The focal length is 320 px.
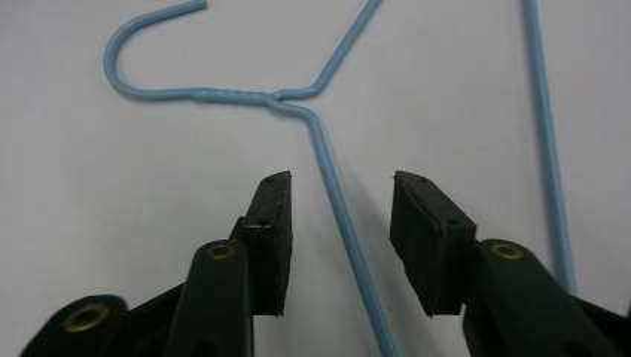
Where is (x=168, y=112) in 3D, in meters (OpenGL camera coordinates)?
(-0.064, 0.029, -0.142)

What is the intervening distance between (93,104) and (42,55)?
0.135 feet

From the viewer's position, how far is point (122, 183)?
0.429ft

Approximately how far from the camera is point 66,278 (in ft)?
0.388

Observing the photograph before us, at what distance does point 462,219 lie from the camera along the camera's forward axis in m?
0.074

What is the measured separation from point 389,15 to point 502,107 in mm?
69

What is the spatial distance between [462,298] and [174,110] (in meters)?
0.130

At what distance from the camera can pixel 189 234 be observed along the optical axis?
0.123 metres

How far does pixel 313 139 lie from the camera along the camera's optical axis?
5.34 inches

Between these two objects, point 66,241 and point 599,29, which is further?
point 599,29

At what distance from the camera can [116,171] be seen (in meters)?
0.132

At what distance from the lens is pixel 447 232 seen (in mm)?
71

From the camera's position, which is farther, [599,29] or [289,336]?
[599,29]

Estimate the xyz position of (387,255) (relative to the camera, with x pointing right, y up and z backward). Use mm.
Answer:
(27, -28, -119)

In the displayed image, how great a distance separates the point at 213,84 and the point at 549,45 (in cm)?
15.7

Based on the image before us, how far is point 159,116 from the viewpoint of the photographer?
0.141 m

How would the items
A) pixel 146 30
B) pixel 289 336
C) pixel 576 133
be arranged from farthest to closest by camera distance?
pixel 146 30 > pixel 576 133 > pixel 289 336
